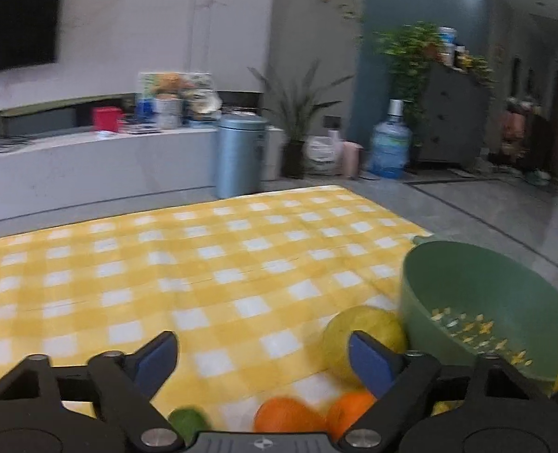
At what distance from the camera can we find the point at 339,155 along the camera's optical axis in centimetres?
223.2

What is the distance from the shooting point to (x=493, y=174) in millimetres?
3465

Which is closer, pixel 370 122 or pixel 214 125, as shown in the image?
pixel 214 125

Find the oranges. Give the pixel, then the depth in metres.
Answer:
(289,414), 0.180 metres

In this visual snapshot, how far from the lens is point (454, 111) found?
8.852 ft

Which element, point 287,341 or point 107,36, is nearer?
point 287,341

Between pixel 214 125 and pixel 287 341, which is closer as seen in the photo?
pixel 287 341

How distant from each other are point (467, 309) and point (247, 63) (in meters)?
1.936

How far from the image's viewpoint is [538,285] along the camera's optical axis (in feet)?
0.957

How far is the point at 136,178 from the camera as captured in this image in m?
1.572

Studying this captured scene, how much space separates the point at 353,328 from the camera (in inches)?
9.37

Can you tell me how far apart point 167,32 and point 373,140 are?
1.590 metres

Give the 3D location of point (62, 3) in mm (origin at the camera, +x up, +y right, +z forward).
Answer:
(1127, -1033, 1190)

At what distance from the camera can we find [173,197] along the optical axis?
5.418 feet

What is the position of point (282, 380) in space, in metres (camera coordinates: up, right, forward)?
(-0.119, 0.004, 0.250)

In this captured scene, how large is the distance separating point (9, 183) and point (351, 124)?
7.432ft

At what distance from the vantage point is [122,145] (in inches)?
58.19

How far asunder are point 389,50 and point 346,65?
37.7 cm
